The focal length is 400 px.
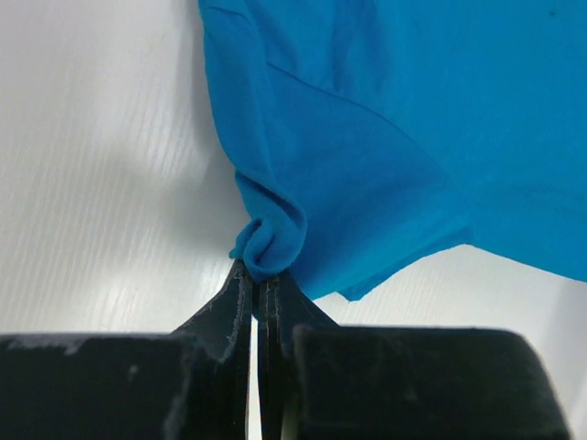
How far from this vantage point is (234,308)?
0.311 feet

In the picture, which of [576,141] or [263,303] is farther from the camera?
[576,141]

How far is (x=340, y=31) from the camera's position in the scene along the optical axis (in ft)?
0.671

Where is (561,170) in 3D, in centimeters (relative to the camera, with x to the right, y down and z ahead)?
(19.2, -3.6, 29.4)

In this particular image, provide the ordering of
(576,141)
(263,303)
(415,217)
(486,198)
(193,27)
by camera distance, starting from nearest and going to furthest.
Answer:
(263,303) < (193,27) < (415,217) < (486,198) < (576,141)

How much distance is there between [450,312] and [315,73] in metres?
0.208

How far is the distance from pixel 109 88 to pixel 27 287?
9.6 cm

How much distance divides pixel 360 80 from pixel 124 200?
0.136m

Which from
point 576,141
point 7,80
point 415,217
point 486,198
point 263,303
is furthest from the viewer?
point 576,141

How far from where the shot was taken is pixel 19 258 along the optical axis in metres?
0.165

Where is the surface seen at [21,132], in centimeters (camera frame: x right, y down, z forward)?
(-11.2, -3.6, 15.6)

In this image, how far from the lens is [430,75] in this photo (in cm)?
23.3

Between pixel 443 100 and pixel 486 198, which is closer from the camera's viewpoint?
pixel 443 100

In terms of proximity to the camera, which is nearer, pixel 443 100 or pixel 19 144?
pixel 19 144

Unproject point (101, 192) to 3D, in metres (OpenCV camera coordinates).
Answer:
(-0.088, -0.013, 0.175)

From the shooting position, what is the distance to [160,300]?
198 millimetres

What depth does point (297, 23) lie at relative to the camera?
0.633ft

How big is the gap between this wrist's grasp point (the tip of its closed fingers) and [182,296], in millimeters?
75

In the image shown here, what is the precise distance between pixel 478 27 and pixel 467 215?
0.376 ft

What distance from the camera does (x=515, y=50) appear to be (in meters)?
0.261

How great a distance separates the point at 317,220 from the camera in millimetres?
200

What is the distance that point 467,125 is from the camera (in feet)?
0.826

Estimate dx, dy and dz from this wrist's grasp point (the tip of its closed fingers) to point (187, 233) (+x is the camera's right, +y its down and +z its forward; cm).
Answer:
(-4.2, -1.2, 4.9)

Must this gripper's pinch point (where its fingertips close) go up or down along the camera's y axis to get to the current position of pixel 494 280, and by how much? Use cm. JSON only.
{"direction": "down", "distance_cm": 2.9}

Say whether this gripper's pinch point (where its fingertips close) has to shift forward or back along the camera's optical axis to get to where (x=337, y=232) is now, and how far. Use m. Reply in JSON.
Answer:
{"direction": "forward", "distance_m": 0.054}

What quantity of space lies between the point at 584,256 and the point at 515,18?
17.8 cm

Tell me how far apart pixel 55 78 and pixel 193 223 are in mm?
88
